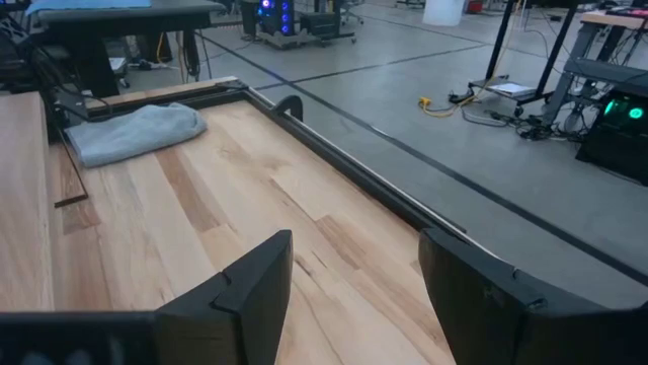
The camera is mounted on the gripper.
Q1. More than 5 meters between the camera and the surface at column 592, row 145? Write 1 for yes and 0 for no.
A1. 0

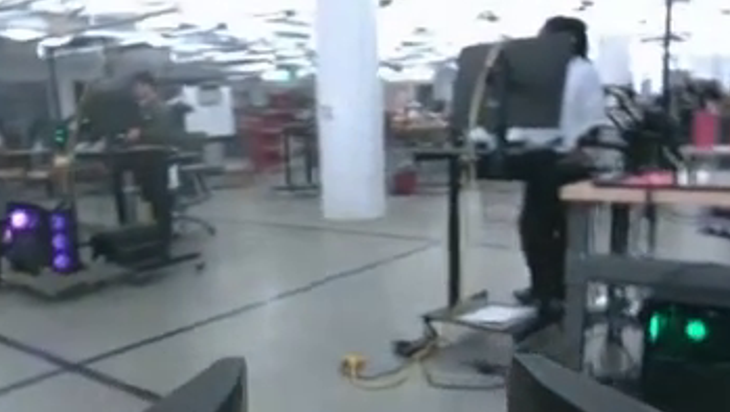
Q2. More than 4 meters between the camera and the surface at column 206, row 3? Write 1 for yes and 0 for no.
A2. 1

